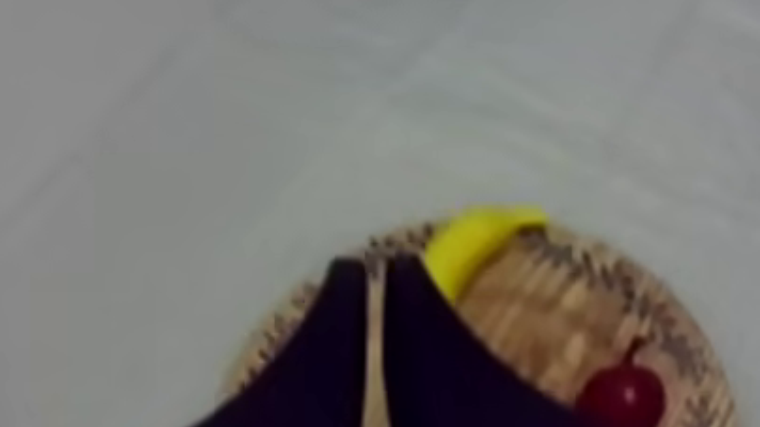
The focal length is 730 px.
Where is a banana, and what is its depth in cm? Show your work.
Pixel: (473, 236)
Endpoints: (460, 214), (493, 253)
Apparent size = √((493 - 460)² + (253 - 214)²) = 51 px
True size ≈ 3.4 cm
Depth = focal length · true size / apparent size = 730 · 3.4 / 51 = 48.7 cm
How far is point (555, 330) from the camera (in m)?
0.440
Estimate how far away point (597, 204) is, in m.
0.510
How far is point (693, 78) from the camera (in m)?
0.558
